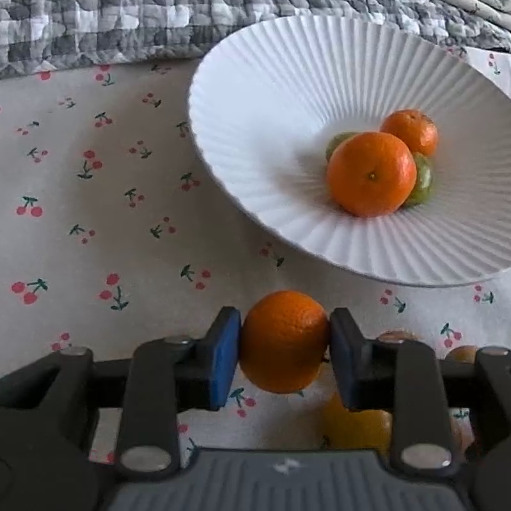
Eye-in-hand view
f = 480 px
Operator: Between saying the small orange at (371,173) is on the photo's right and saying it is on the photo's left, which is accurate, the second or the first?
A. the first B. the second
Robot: A
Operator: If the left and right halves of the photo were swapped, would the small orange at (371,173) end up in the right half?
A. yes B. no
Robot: B
